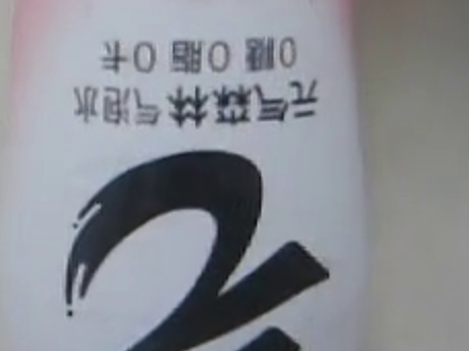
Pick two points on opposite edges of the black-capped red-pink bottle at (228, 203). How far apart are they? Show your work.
Real size ≈ 5.8 cm
Edge pixels: (1, 203), (363, 203)
Size in pixels = 363 - 1 = 362 px
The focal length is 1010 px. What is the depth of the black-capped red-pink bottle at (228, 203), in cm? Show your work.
Distance = focal length × real size / size in pixels = 1010 × 5.8 / 362 = 16.2 cm
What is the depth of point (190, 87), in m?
0.145
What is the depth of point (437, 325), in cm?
20.3
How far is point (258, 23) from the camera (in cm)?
14.5
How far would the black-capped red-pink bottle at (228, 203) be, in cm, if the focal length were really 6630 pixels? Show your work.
Distance = focal length × real size / size in pixels = 6630 × 5.8 / 362 = 106.2 cm
